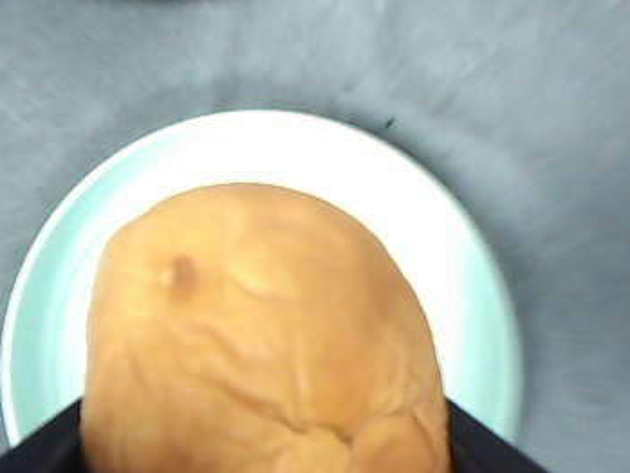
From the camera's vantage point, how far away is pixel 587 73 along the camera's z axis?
372mm

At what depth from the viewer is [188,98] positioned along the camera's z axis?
0.36m

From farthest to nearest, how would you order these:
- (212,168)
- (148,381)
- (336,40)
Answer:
(336,40) > (212,168) > (148,381)

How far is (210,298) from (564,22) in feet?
1.05

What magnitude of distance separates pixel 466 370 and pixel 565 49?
151 millimetres

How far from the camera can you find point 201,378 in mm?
93

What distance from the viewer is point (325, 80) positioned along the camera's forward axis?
36.5 centimetres

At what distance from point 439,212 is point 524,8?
10.8 centimetres

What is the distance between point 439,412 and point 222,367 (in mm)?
29

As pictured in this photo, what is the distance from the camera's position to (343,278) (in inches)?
4.08

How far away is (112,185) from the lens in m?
0.33

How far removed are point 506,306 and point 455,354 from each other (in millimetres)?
29

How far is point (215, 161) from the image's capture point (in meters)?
0.34

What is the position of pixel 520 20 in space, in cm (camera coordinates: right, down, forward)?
(9.2, -9.7, 37.4)

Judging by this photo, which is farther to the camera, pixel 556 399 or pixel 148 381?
pixel 556 399

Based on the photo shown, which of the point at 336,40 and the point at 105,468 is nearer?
the point at 105,468

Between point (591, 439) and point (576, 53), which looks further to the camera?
point (576, 53)

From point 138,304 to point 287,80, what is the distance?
0.903 ft

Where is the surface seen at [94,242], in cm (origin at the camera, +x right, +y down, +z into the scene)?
(-9.2, 0.3, 33.7)

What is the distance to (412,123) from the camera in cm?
36.4

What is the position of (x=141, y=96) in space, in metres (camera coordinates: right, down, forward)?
(-0.077, -0.063, 0.359)

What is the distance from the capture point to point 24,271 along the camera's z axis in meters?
0.32

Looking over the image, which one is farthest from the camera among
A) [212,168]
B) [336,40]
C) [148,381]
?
[336,40]
